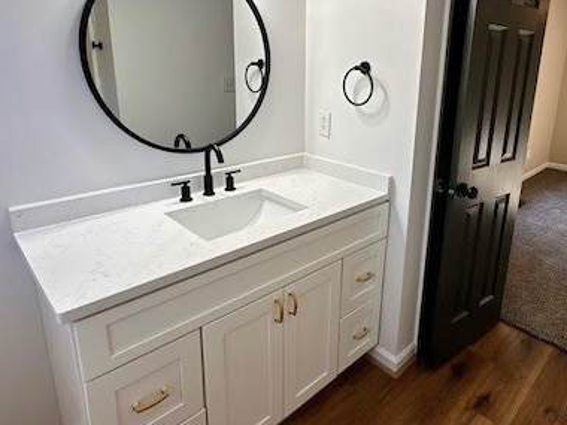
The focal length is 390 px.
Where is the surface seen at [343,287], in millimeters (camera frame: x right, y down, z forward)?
(258, 293, 1608)

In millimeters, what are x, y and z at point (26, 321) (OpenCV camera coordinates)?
(-835, 344, 1466)

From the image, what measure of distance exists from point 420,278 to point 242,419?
0.96m

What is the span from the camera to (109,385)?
1084 mm

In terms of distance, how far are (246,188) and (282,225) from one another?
1.44 ft

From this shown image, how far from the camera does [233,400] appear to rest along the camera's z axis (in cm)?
138

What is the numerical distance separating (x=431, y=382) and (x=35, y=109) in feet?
6.27

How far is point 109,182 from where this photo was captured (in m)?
1.49

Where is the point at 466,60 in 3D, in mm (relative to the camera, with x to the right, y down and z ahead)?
(705, -584, 1351)

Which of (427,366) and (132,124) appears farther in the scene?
(427,366)

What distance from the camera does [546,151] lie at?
5.09 m

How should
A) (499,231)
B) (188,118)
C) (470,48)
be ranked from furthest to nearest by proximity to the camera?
(499,231)
(188,118)
(470,48)

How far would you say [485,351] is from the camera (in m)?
1.99

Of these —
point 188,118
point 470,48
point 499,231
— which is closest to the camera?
point 470,48

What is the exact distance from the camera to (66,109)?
133 centimetres

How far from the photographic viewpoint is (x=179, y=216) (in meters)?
1.54

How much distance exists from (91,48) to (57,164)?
40 cm

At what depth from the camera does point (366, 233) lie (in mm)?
1615

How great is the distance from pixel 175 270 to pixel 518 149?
1.69m

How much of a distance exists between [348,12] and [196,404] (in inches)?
61.4

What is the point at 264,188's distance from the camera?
172 cm

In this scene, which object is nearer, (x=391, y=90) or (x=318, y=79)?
(x=391, y=90)

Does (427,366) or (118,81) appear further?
(427,366)
